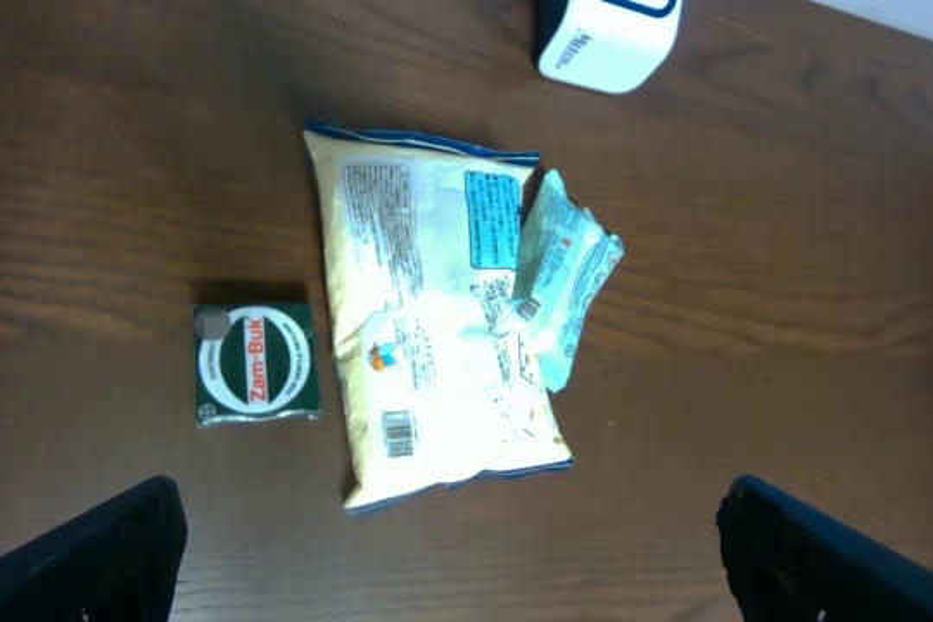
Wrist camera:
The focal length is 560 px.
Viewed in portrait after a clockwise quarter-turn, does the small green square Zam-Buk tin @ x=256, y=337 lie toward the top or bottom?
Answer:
Top.
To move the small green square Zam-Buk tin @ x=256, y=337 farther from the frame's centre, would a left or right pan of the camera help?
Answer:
Right.
